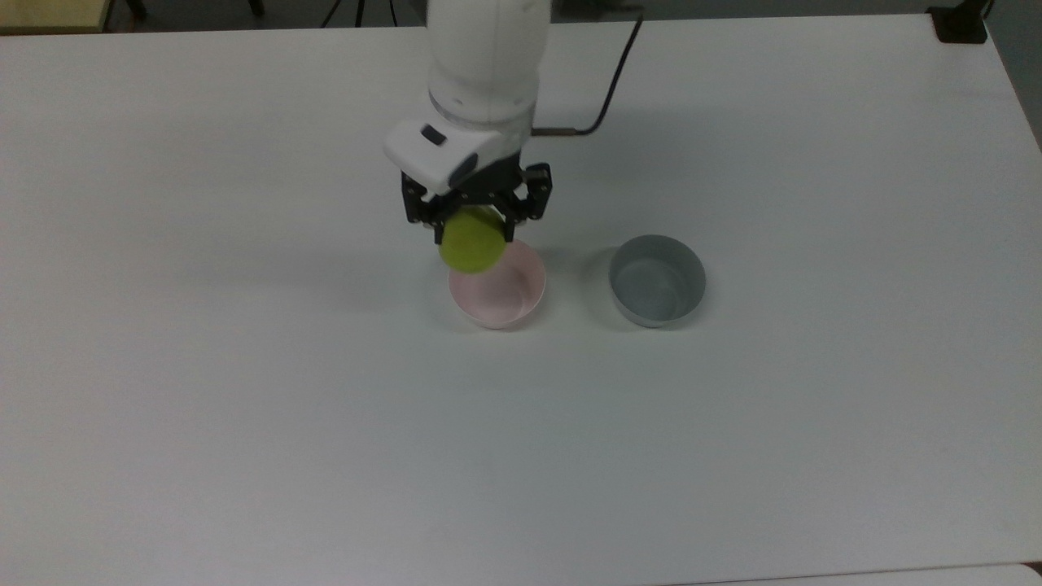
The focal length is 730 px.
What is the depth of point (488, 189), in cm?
63.8
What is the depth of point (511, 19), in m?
0.470
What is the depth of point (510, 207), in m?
0.705
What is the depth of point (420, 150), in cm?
55.9
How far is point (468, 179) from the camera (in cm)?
62.5
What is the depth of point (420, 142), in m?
0.561
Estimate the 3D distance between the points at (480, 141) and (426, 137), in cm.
4.2
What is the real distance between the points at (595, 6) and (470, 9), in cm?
14.5
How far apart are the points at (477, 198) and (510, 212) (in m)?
0.037
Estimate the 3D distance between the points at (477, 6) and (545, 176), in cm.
24.2
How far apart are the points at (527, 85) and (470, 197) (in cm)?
16.8
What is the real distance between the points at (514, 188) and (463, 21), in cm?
22.7
